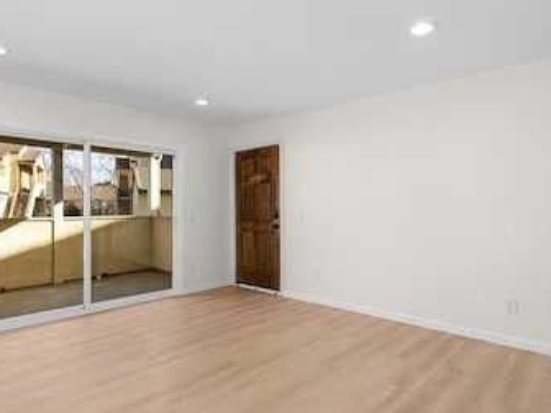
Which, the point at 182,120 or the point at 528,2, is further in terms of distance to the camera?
the point at 182,120

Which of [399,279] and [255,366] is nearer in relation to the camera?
[255,366]

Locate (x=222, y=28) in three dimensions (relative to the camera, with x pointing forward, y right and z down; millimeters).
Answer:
(2489, -376, -1213)

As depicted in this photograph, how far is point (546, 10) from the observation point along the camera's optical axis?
2.37 metres

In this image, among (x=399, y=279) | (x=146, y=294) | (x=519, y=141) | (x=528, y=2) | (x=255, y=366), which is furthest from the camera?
(x=146, y=294)

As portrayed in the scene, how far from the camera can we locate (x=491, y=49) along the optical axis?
117 inches

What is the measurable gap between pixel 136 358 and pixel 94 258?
3163mm

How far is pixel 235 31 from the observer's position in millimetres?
2545

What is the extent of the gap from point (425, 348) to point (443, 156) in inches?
70.7

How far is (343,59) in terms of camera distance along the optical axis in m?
3.11

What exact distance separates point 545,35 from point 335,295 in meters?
3.13

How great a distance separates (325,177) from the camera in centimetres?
461

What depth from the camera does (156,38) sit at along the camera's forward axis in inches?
102

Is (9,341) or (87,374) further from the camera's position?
(9,341)

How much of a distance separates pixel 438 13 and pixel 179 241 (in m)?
4.01

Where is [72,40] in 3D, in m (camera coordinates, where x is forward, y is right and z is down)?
(2.57, -1.48, -1.20)

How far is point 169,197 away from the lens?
17.2ft

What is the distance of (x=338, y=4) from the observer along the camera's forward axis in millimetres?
2229

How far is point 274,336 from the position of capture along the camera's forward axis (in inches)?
136

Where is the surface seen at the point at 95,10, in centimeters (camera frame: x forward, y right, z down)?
(220, -112, -121)

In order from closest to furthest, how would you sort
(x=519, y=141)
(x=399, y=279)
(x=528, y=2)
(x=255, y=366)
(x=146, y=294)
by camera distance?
1. (x=528, y=2)
2. (x=255, y=366)
3. (x=519, y=141)
4. (x=399, y=279)
5. (x=146, y=294)

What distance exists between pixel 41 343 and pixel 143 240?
10.4 feet

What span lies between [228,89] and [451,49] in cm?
205
